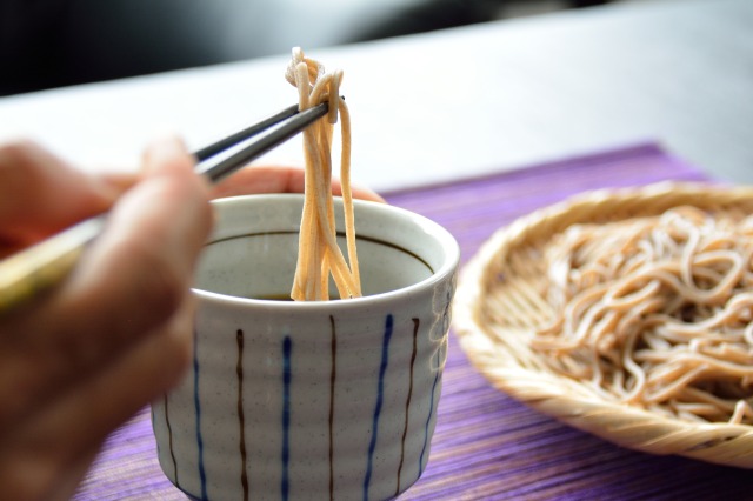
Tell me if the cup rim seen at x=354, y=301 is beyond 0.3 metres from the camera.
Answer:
yes
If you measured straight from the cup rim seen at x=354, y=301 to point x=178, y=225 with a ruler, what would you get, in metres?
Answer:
Best guess: 0.087 metres.
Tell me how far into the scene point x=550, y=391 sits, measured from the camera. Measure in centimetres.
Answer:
53.0 centimetres, roughly.
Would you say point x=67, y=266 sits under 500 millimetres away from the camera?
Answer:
yes
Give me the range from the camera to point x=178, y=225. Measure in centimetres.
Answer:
34.9 centimetres, roughly.
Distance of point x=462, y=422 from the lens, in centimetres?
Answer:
About 56.6 centimetres.
